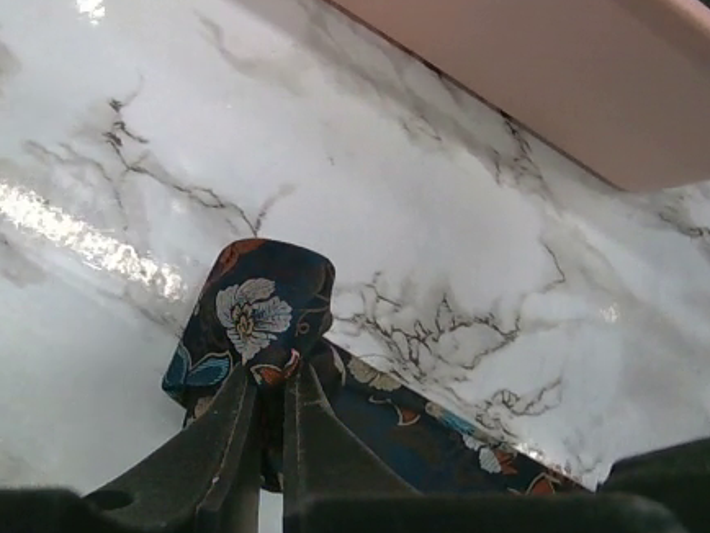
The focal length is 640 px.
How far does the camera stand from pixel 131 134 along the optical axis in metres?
0.184

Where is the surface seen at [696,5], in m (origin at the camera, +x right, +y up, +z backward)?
(0.074, 0.057, -0.148)

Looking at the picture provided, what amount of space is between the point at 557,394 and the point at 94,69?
18.2cm

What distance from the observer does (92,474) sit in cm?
16.9

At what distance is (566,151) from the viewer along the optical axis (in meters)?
0.231

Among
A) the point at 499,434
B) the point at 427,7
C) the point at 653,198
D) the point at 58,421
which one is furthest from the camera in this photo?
the point at 653,198

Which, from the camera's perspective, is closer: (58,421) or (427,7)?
(58,421)

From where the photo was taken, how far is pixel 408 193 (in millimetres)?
214

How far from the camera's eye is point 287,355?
0.131 meters

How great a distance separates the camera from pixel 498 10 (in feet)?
0.580

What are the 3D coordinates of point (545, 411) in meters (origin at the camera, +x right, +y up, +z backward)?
(0.065, -0.050, -0.223)

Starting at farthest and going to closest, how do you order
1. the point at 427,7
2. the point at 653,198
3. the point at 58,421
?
1. the point at 653,198
2. the point at 427,7
3. the point at 58,421

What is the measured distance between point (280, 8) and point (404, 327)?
4.28 inches

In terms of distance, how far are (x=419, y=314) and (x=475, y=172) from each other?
0.175 feet

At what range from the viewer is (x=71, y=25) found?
18.1cm

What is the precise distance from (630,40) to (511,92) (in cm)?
4.9

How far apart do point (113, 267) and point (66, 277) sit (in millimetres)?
13

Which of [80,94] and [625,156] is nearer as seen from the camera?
[80,94]

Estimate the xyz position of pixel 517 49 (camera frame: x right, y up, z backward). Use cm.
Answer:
(4.6, 6.1, -18.9)

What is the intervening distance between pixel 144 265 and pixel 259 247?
0.153 ft

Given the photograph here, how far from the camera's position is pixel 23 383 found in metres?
0.165

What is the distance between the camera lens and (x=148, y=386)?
177 mm

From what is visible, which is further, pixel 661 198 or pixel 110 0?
pixel 661 198
